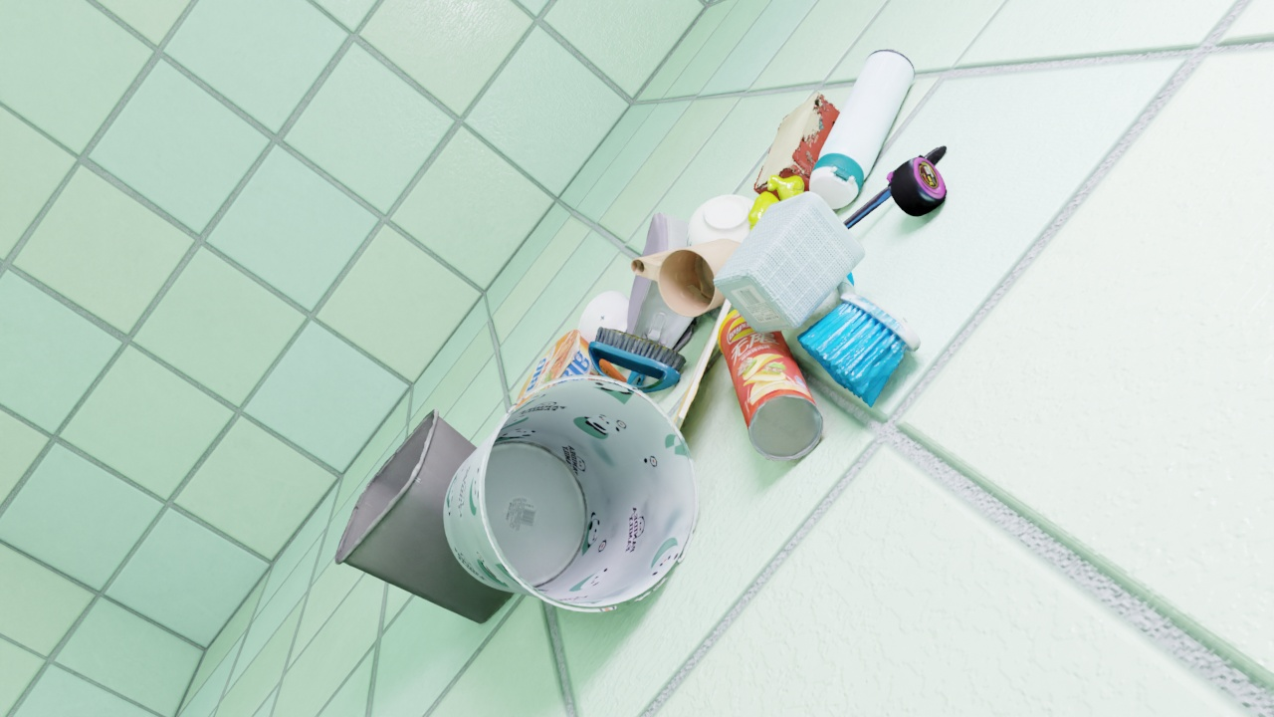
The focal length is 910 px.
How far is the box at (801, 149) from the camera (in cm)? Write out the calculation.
Opposite edges: (821, 93), (758, 193)
True size across the line of sight ≈ 16.3 cm
Size in the image = √((821 − 758)² + (193 − 93)²) = 118 px
Distance from the camera = focal length × true size ÷ size in the image = 910 × 16.3 ÷ 118 = 125.7 cm
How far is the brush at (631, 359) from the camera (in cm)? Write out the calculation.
Opposite edges: (593, 340), (679, 381)
True size across the line of sight ≈ 12.7 cm
Size in the image = √((679 − 593)² + (381 − 340)²) = 95 px
Distance from the camera = focal length × true size ÷ size in the image = 910 × 12.7 ÷ 95 = 121.7 cm
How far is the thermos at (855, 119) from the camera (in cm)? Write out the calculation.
Opposite edges: (900, 52), (825, 201)
True size across the line of sight ≈ 20.8 cm
Size in the image = √((900 − 825)² + (201 − 52)²) = 167 px
Distance from the camera = focal length × true size ÷ size in the image = 910 × 20.8 ÷ 167 = 113.3 cm
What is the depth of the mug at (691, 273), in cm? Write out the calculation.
Opposite edges: (631, 268), (739, 245)
True size across the line of sight ≈ 13.9 cm
Size in the image = √((739 − 631)² + (268 − 245)²) = 110 px
Distance from the camera = focal length × true size ÷ size in the image = 910 × 13.9 ÷ 110 = 115.0 cm
